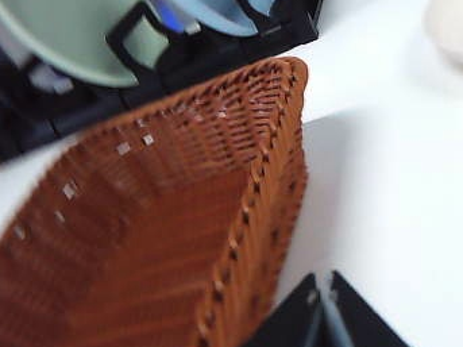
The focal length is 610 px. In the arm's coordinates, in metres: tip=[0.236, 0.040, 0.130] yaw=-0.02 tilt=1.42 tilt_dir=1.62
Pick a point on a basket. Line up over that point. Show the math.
Basket: at (139, 255)
Where the gripper would land: below the image
Gap right in the image ≈ -0.170 m
Gap up in the image ≈ 0.212 m
Image right, in the arm's axes = (cos(yaw), sin(yaw)) = (cos(-0.02), sin(-0.02)) = (1.000, -0.020)
Image up, in the arm's axes = (-sin(yaw), cos(yaw)) = (0.020, 1.000)
Move = gap right · image right + gap up · image up = -0.170 · (1.000, -0.020) + 0.212 · (0.020, 1.000) = (-0.166, 0.215) m
New position = tip + move = (0.236, 0.040) + (-0.166, 0.215) = (0.070, 0.255) m
Length of the move = √((-0.166)² + 0.215²) = 0.272 m
Lined up before the move (within 0.02 m)? 0.272 ≥ 0.02, so no
